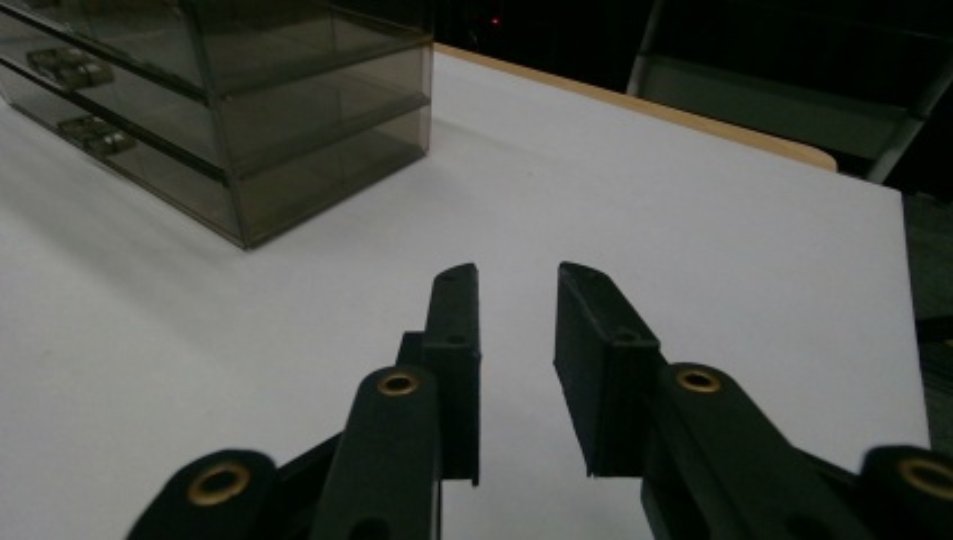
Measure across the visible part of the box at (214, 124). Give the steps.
Actual size: about 23.0 cm
Endpoints: (39, 124), (430, 124)
Apparent size = 430 - 39 = 391 px
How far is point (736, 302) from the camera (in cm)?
22.1
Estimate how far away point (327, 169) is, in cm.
23.8
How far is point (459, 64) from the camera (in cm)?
45.5
